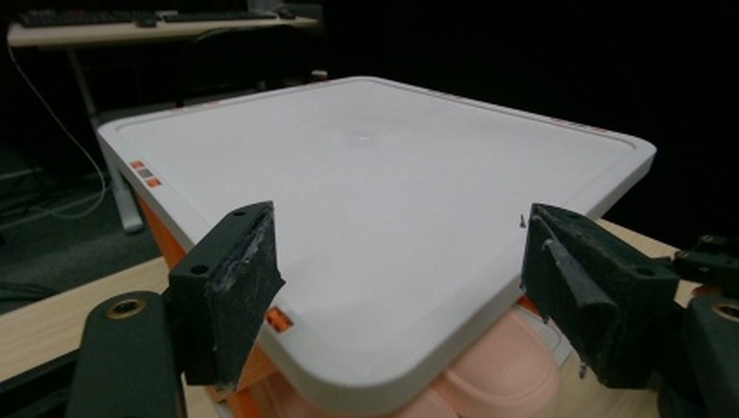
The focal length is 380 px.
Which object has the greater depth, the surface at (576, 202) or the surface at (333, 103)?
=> the surface at (333, 103)
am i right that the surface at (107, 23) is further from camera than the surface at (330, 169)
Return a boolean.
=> true
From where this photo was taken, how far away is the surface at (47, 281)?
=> 131.4 cm
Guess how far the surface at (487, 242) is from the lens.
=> 14.1 cm
